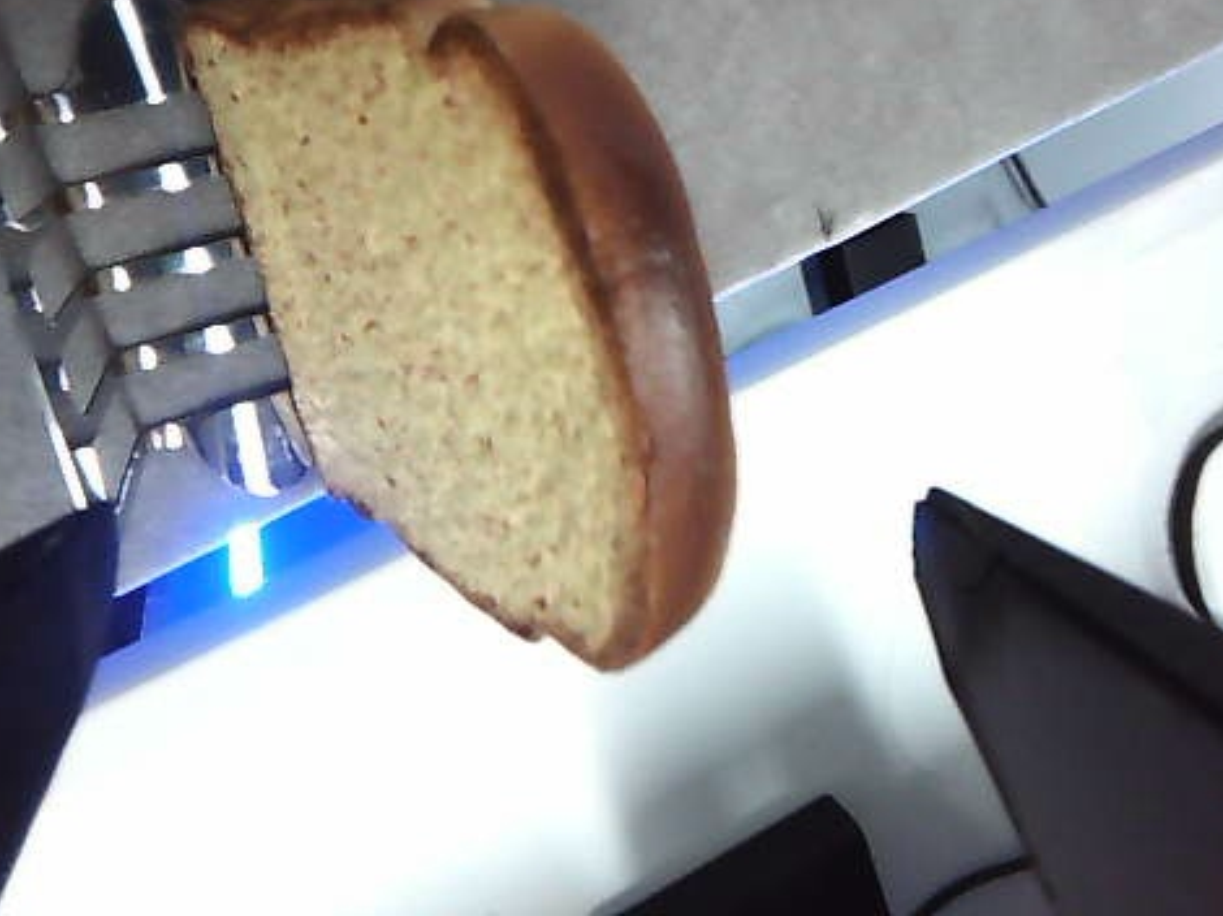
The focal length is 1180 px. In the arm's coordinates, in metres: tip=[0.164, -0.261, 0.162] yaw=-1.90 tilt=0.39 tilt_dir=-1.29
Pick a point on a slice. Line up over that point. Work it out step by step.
Slice: at (451, 305)
Spot straight below the gripper: (360, 374)
Error right in the image ≈ 0.006 m
Error up in the image ≈ 0.019 m
Image right, in the arm's axes = (cos(yaw), sin(yaw)) = (cos(-1.90), sin(-1.90)) = (-0.323, -0.946)
Image up, in the arm's axes = (-sin(yaw), cos(yaw)) = (0.946, -0.323)
Move = error right × image right + error up × image up = 0.006 × (-0.323, -0.946) + 0.019 × (0.946, -0.323) = (0.016, -0.012) m
New position = tip + move = (0.164, -0.261) + (0.016, -0.012) = (0.180, -0.273) m
Distance to move = √(0.016² + (-0.012)²) = 0.02000 m
Already lined up (within 0.02 m)? 0.02000 ≥ 0.02, so no
